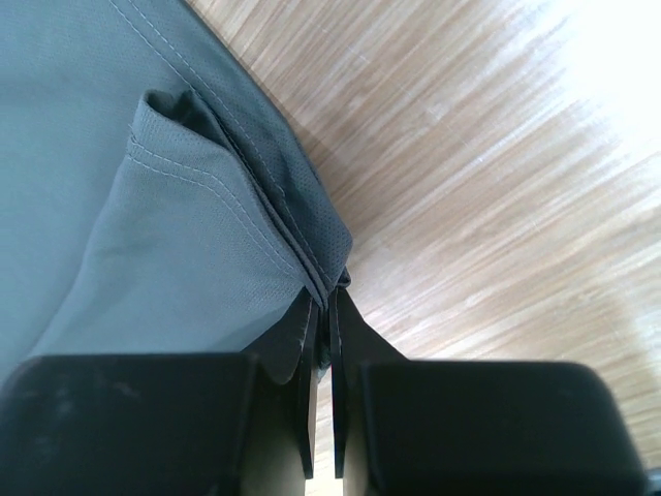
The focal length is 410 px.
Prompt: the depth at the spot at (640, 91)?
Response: 11.6 centimeters

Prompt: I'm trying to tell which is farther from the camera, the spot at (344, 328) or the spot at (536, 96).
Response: the spot at (536, 96)

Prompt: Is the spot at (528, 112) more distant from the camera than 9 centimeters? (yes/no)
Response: yes

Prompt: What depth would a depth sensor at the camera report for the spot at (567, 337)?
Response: 16.1 centimeters

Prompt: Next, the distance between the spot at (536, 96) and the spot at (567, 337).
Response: 9.6 centimeters

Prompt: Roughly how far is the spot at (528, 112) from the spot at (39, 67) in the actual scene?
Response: 18.4 centimeters

